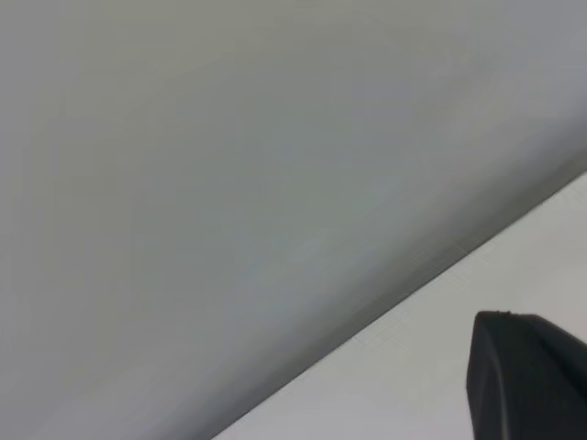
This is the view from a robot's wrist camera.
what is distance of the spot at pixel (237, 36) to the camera 15.4 inches
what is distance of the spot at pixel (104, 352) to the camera 21.1 inches
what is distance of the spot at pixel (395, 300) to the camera 29.3 inches
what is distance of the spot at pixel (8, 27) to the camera 12.7 inches
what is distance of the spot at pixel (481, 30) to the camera 20.3 inches
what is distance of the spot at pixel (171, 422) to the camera 27.0 inches
